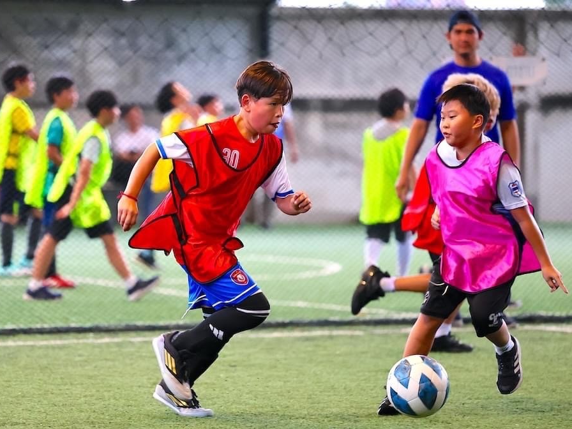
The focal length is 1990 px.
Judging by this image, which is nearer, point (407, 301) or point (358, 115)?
point (407, 301)

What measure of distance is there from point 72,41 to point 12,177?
11.0 metres

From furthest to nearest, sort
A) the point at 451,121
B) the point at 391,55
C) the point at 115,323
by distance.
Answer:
the point at 391,55
the point at 115,323
the point at 451,121

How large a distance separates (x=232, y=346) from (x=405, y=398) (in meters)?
4.27

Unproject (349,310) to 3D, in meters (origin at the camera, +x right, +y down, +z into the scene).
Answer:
(0.50, 0.75, 15.57)

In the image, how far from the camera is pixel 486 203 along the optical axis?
27.7 ft

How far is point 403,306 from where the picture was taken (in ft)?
52.2

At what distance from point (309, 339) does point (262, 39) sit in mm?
14743

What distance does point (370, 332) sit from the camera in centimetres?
1336

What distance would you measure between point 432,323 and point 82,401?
1644 mm

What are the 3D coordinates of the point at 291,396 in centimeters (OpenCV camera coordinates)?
(3, 86, 944)

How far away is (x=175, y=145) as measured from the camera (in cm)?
830

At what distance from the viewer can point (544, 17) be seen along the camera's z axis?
19076mm

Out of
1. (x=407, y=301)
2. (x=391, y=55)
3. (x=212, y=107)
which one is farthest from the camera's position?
(x=391, y=55)

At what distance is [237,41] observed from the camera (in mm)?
29844

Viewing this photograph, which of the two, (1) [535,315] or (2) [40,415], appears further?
(1) [535,315]

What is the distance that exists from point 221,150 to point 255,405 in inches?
51.7

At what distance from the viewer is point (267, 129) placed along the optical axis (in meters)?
8.36

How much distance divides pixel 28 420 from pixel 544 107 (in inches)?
1003

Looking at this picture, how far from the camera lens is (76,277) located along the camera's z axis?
803 inches

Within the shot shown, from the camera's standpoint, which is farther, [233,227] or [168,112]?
[168,112]

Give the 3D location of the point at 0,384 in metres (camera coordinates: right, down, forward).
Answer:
(-1.41, 0.84, 9.87)

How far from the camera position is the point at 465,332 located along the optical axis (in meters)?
13.3
